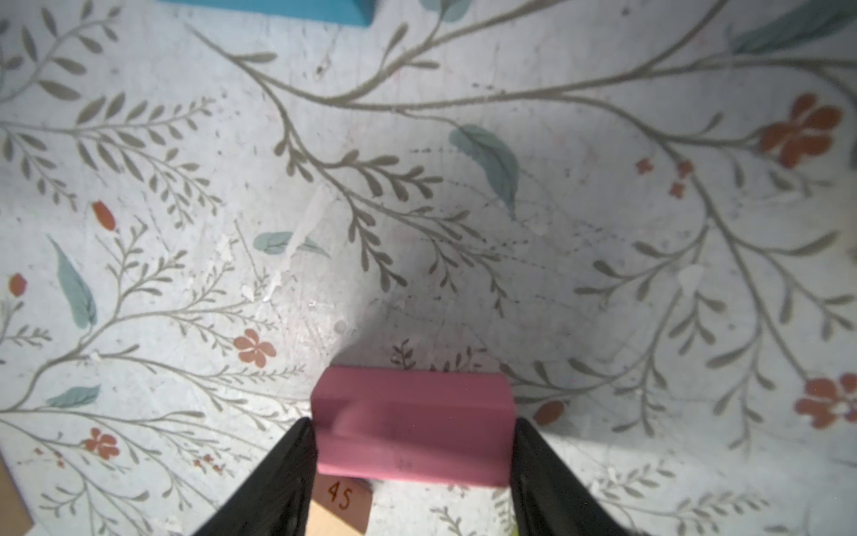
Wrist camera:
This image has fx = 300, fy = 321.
Work out whether, in its camera frame, the gripper shifts up or down to point straight at the pink block at 403,425.
up
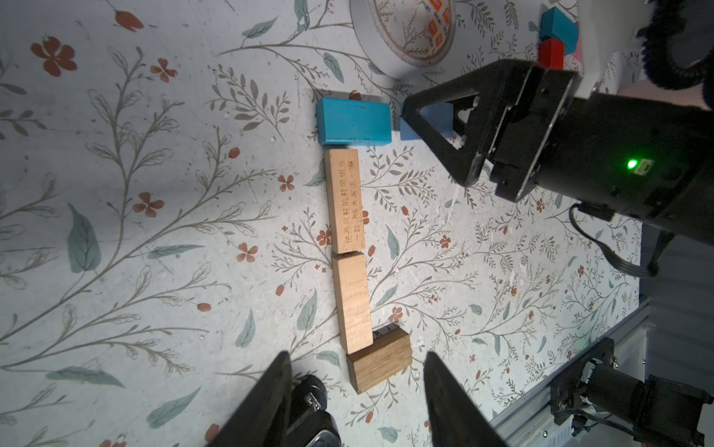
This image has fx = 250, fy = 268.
Work out whether, in its camera frame, the gripper shifts up or down to point straight at the light blue block at 350,121.
up
